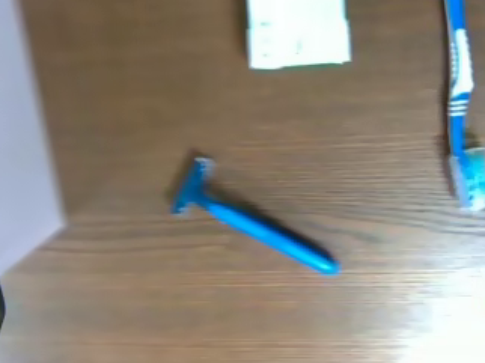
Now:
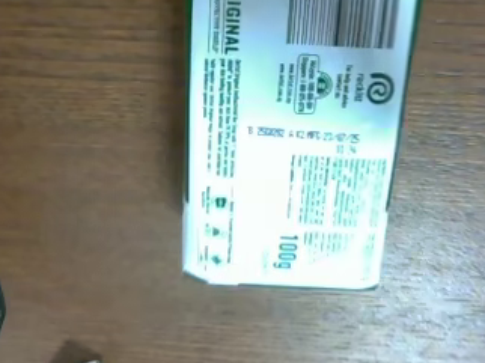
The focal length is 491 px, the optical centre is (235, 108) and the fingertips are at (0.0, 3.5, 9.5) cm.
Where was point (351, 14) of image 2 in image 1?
out of view
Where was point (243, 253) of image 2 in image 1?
[278, 50]
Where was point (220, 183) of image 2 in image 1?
[264, 14]
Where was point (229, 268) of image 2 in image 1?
[273, 58]
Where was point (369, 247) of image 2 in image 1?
[340, 38]
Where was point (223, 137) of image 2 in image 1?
out of view
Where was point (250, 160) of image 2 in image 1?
[277, 0]
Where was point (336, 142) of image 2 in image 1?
out of view
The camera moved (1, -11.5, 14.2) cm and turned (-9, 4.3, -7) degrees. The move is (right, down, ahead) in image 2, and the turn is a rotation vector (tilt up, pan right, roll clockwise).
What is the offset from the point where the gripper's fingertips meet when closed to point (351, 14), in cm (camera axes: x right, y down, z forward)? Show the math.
Match in image 1: out of view, so can't triangulate
Depth: about 11.4 cm
Right of the camera = (x - centre x) * depth / focal length = (351 - 235) * 11.4 / 491 = 2.7 cm
Down from the camera = (y - centre y) * depth / focal length = (14 - 108) * 11.4 / 491 = -2.2 cm
From the fingertips = (right, down, depth) - fingertips = (2.7, -2.2, 11.4) - (0.0, 3.5, 9.5) = (2.7, -5.7, 1.9) cm
Between the fingers? no
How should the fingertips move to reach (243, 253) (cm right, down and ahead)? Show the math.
Match in image 1: (278, 50)
Lens distortion: small
Without the rotation = (278, 50) rotated by (9, -4.3, 7) degrees = (254, -26)
Parallax in y = -26 - 253 = -279 px
Pixels from centre = -26 - 108 = -134 px
Depth = (focal length * move down - pixels from centre * move ahead) / parallax = (491 * (-11.5) - (-134) * 14.2) / (-279) = (-5646.5 - (-1902.8)) / (-279) = -3743.7 / (-279) = 13.4 cm
Right of the camera = (x - centre x) * depth / focal length = (243 - 235) * 13.4 / 491 = 0.2 cm
Down from the camera = (y - centre y) * depth / focal length = (253 - 108) * 13.4 / 491 = 4.0 cm
From the fingertips = (right, down, depth) - fingertips = (0.2, 4.0, 13.4) - (0.0, 3.5, 9.5) = (0.2, 0.5, 3.9) cm
Between the fingers? no
